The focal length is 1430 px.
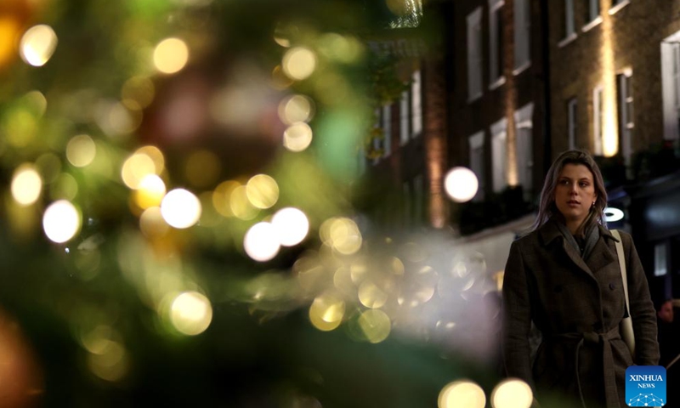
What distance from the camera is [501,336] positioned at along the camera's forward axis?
4.83m

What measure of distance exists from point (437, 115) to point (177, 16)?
3646 cm

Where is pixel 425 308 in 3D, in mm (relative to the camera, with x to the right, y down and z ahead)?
(84, 103, 1411)

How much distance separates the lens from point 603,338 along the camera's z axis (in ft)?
15.8

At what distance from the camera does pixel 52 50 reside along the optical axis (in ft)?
4.01

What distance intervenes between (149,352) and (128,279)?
0.23 ft

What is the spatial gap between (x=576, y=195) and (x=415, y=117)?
34.0 meters

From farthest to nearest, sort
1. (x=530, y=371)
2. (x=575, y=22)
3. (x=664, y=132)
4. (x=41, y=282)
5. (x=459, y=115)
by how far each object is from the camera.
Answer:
(x=459, y=115) > (x=575, y=22) > (x=664, y=132) > (x=530, y=371) > (x=41, y=282)

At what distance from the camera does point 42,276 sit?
1150mm

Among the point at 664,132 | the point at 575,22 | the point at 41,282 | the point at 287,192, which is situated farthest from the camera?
the point at 575,22

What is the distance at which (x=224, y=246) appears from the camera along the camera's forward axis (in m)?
1.31

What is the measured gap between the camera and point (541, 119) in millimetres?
29625

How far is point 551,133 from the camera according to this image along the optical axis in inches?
1150

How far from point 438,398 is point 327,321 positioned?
0.12m

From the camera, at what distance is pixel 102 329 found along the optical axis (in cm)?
117

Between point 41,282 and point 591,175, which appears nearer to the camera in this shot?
point 41,282

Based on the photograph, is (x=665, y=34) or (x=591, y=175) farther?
(x=665, y=34)

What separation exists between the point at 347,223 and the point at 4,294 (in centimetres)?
34

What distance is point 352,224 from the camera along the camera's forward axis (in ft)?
4.31

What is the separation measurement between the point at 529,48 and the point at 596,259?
85.7 ft

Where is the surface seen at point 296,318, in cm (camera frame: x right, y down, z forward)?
(-4, 10, 121)

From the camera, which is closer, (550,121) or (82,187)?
(82,187)

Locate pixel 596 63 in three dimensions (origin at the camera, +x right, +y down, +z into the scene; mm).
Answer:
(4752, -2609, 26516)
